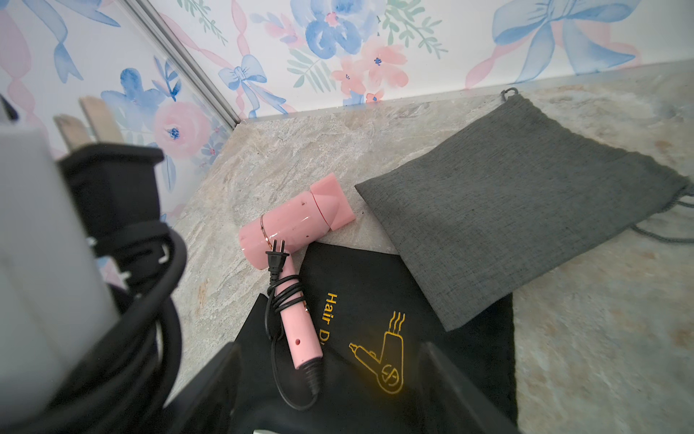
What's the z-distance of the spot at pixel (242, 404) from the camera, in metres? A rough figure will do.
Depth: 0.29 m.
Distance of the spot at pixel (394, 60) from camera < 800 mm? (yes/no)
yes
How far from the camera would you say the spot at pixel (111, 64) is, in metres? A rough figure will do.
Its depth is about 0.49 m.
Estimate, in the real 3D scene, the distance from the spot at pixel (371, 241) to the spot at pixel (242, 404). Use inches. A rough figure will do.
About 9 in, straight-line.
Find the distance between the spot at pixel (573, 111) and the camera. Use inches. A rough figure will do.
12 in from the camera.
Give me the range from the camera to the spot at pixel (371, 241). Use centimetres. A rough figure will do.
33 cm from the camera.
